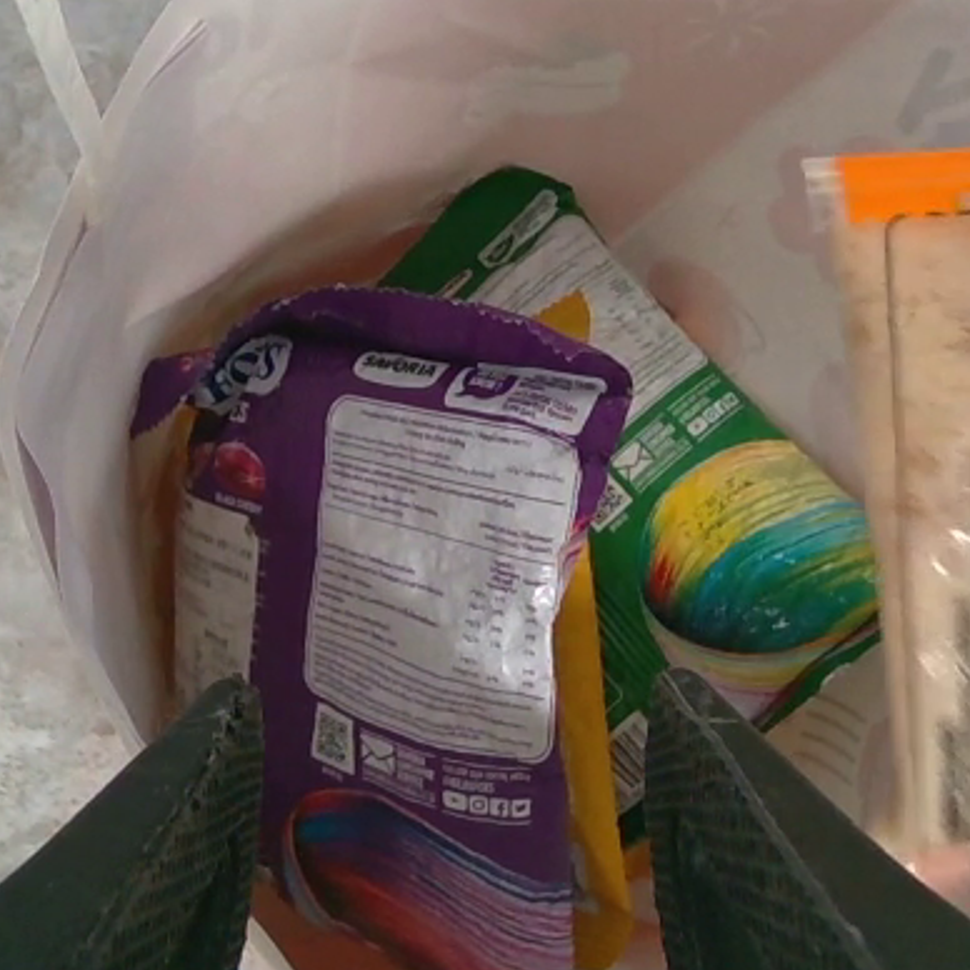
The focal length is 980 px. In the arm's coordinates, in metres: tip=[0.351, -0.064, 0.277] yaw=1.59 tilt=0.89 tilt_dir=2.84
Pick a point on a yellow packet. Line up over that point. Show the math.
Yellow packet: pixel (603, 913)
Going straight down, the gripper lands at: (173, 737)
Offset right in the picture: about 0.078 m
Offset up in the picture: about -0.038 m
Picture right, in the arm's axes = (cos(yaw), sin(yaw)) = (cos(1.59), sin(1.59)) = (-0.019, 1.000)
Picture up, in the arm's axes = (-sin(yaw), cos(yaw)) = (-1.000, -0.019)
Move = offset right * picture right + offset up * picture up = 0.078 * (-0.019, 1.000) + (-0.038) * (-1.000, -0.019) = (0.037, 0.079) m
Goal = tip + move = (0.351, -0.064) + (0.037, 0.079) = (0.388, 0.015) m
Distance to move = sqrt(0.037^2 + 0.079^2) = 0.087 m
Lined up to begin with (within 0.02 m)? 0.087 >= 0.02, so no
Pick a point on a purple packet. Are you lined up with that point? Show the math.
Purple packet: pixel (398, 451)
Going straight down, the gripper lands at: (173, 737)
Offset right in the picture: about 0.020 m
Offset up in the picture: about 0.052 m
Picture right, in the arm's axes = (cos(yaw), sin(yaw)) = (cos(1.59), sin(1.59)) = (-0.019, 1.000)
Picture up, in the arm's axes = (-sin(yaw), cos(yaw)) = (-1.000, -0.019)
Move = offset right * picture right + offset up * picture up = 0.020 * (-0.019, 1.000) + 0.052 * (-1.000, -0.019) = (-0.052, 0.019) m
Goal = tip + move = (0.351, -0.064) + (-0.052, 0.019) = (0.299, -0.045) m
Distance to move = sqrt((-0.052)^2 + 0.019^2) = 0.055 m
Lined up (within 0.02 m)? 0.055 >= 0.02, so no
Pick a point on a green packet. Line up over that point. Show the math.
Green packet: pixel (731, 556)
Going straight down, the gripper lands at: (173, 737)
Offset right in the picture: about 0.108 m
Offset up in the picture: about 0.039 m
Picture right, in the arm's axes = (cos(yaw), sin(yaw)) = (cos(1.59), sin(1.59)) = (-0.019, 1.000)
Picture up, in the arm's axes = (-sin(yaw), cos(yaw)) = (-1.000, -0.019)
Move = offset right * picture right + offset up * picture up = 0.108 * (-0.019, 1.000) + 0.039 * (-1.000, -0.019) = (-0.041, 0.107) m
Goal = tip + move = (0.351, -0.064) + (-0.041, 0.107) = (0.310, 0.043) m
Distance to move = sqrt((-0.041)^2 + 0.107^2) = 0.115 m
Lined up to begin with (within 0.02 m)? 0.115 >= 0.02, so no
